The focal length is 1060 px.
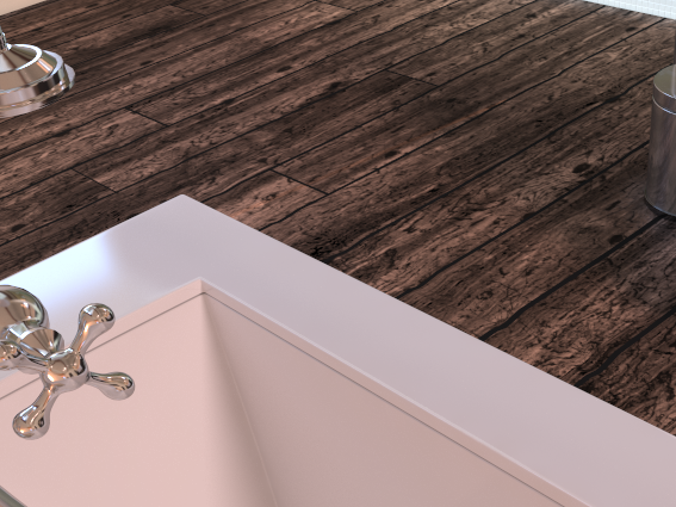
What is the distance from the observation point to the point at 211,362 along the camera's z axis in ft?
3.16

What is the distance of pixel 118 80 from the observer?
3.16 meters

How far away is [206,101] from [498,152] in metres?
0.89

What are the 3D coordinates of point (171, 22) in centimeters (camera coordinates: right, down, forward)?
(-56, -77, 355)

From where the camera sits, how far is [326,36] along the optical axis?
3289 millimetres

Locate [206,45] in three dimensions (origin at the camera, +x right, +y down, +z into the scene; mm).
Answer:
(-410, -650, 3326)

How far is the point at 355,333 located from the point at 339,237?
142cm

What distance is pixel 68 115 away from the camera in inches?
117

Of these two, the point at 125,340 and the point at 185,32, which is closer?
the point at 125,340

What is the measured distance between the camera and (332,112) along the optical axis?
2.80 meters

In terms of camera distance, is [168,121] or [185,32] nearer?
[168,121]

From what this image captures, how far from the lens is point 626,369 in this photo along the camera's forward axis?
179cm

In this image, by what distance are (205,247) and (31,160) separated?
1.91 meters

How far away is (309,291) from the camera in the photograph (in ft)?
2.94

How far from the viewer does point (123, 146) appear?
276cm

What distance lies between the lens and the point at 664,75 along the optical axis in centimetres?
210

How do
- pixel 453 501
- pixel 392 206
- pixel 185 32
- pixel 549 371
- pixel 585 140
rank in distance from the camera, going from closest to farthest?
pixel 453 501 → pixel 549 371 → pixel 392 206 → pixel 585 140 → pixel 185 32

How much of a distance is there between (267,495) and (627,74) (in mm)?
2088

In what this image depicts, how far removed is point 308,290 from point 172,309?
124mm

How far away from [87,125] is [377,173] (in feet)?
2.93

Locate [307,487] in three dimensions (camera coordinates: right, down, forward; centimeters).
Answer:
(-3, 22, 98)

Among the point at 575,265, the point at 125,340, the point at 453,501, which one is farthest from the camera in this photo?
the point at 575,265

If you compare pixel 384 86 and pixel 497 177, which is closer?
pixel 497 177
